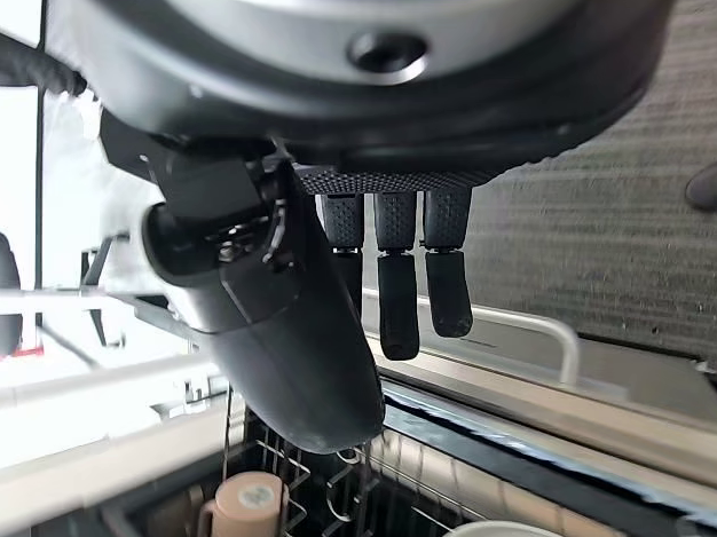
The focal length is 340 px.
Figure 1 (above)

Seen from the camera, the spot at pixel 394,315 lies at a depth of 14.6 centimetres.
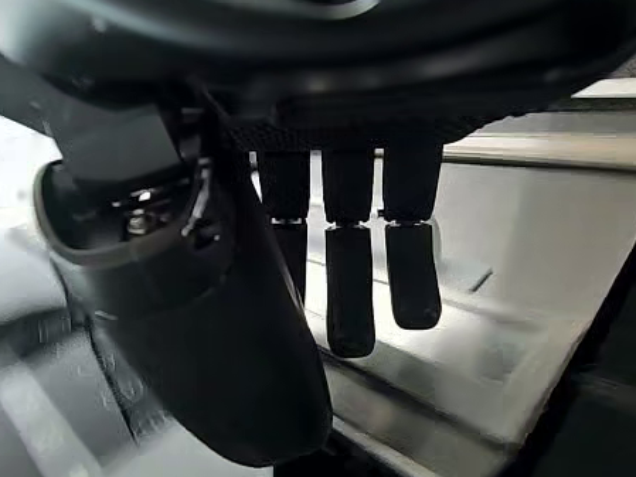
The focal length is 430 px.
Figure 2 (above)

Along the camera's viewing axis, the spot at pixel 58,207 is 6.1 centimetres out.
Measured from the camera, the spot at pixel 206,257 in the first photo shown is 6.1 centimetres away.
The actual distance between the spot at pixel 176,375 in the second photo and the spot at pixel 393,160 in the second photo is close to 10.0 centimetres.
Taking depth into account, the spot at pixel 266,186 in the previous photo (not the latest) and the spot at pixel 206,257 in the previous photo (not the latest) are 1.6 centimetres apart.
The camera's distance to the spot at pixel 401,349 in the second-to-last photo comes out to 14.6 centimetres.
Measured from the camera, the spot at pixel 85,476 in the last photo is 13.6 centimetres away.
